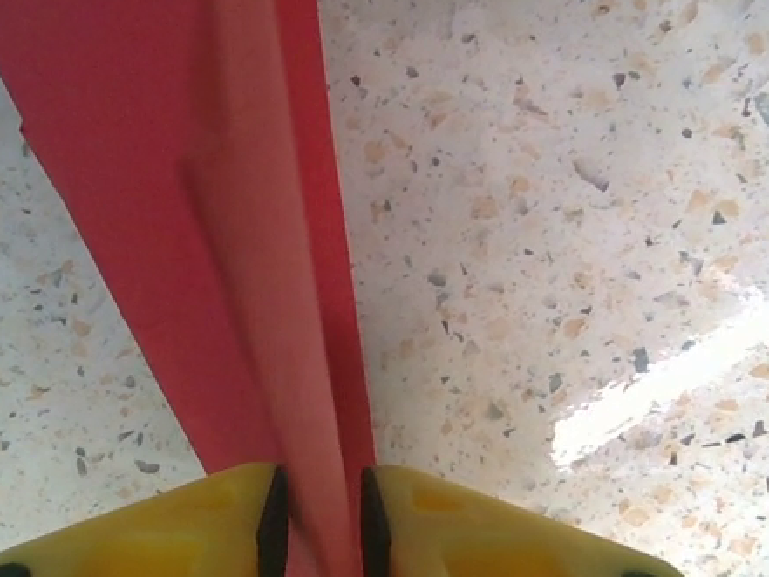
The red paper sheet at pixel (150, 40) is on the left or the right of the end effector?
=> left
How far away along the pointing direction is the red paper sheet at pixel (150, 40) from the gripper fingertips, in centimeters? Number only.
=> 4.1
